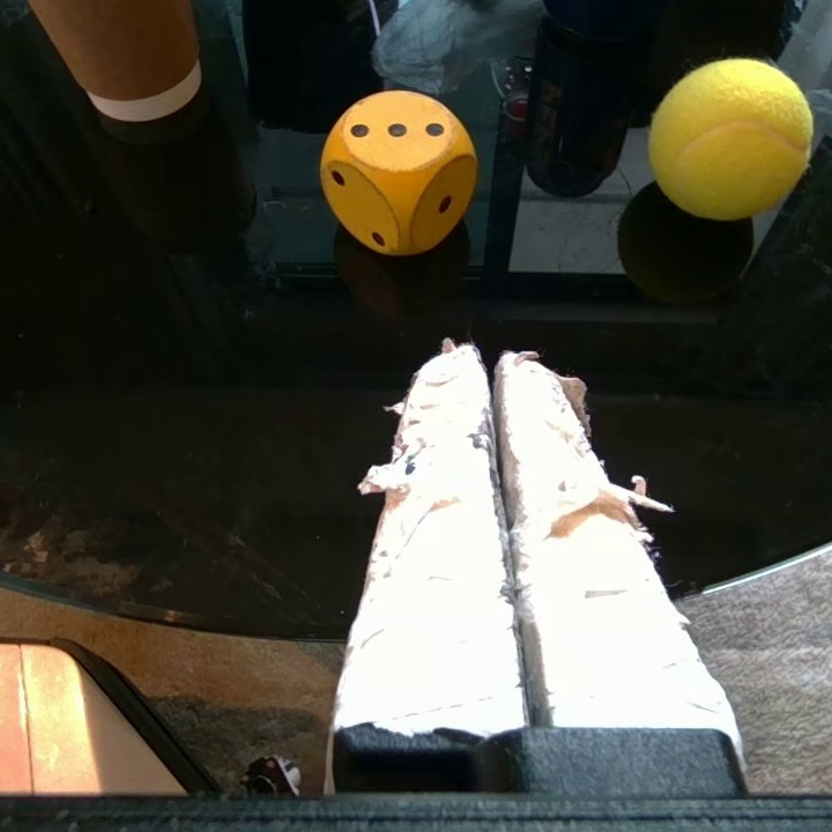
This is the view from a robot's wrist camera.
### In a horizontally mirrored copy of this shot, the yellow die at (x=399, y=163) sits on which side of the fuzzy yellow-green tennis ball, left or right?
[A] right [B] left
A

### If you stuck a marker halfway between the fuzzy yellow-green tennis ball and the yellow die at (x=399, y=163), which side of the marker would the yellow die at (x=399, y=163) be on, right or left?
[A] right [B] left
B

